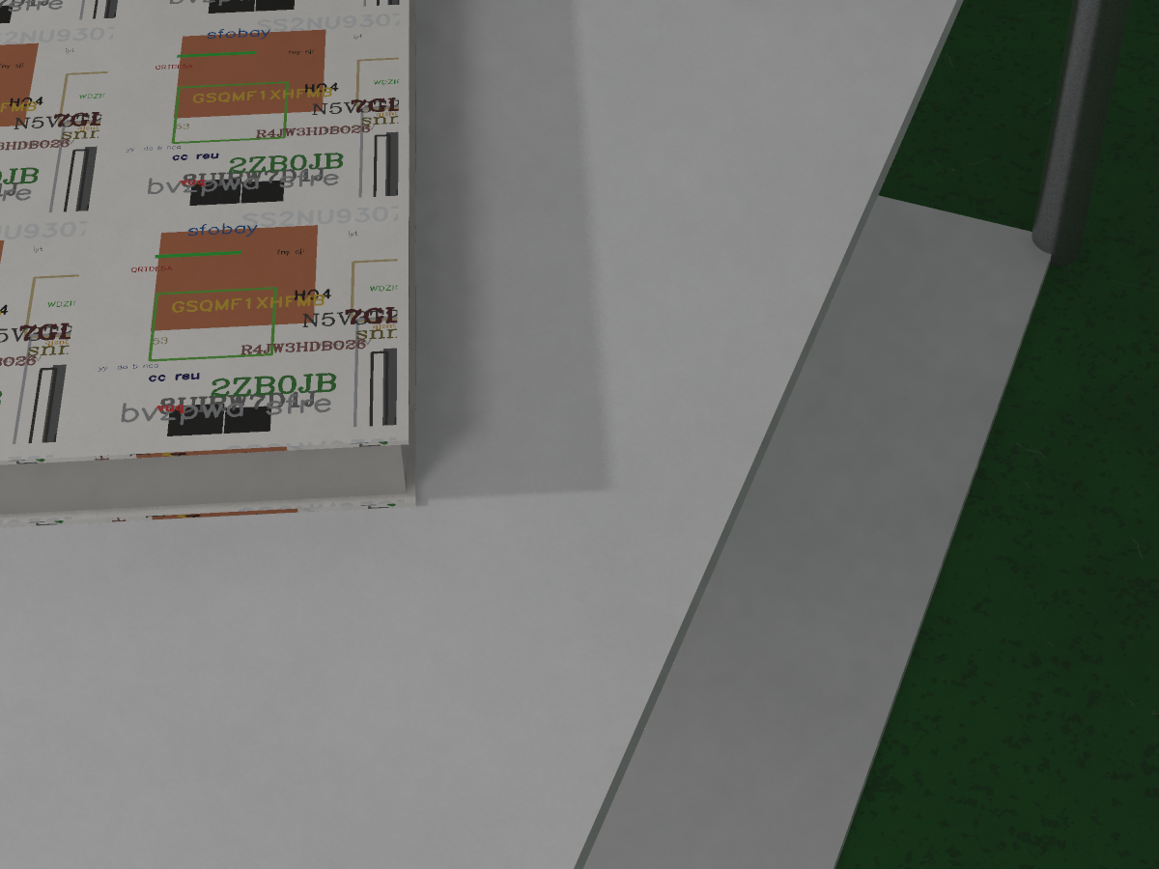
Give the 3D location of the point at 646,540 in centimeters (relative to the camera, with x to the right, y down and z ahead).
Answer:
(1.1, 1.7, 36.6)

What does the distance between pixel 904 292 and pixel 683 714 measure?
0.676ft

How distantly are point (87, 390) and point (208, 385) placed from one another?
0.020m

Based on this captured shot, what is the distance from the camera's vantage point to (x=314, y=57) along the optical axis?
424 millimetres

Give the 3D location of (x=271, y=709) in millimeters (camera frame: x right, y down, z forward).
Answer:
(-47, 42, 346)

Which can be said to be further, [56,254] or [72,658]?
[56,254]

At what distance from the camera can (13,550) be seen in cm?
36.8

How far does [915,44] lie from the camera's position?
44.9 cm

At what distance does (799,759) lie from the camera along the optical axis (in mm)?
700

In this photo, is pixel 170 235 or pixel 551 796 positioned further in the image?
pixel 170 235

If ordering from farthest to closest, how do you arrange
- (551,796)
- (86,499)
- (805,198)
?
1. (805,198)
2. (86,499)
3. (551,796)

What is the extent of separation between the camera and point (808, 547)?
0.756 m

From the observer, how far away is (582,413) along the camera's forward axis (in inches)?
15.16

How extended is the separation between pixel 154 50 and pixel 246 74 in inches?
0.78

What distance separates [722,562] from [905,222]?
18.0cm

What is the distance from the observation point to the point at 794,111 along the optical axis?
1.431 feet

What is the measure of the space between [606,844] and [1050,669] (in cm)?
15.8

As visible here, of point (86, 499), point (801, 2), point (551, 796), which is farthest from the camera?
point (801, 2)

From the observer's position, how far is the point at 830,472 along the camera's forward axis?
0.777m

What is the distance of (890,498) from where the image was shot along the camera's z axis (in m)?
0.769

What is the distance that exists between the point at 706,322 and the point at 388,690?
0.094 m

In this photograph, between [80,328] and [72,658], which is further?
[80,328]

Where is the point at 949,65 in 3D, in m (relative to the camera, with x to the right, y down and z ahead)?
(0.152, -0.152, 0.930)
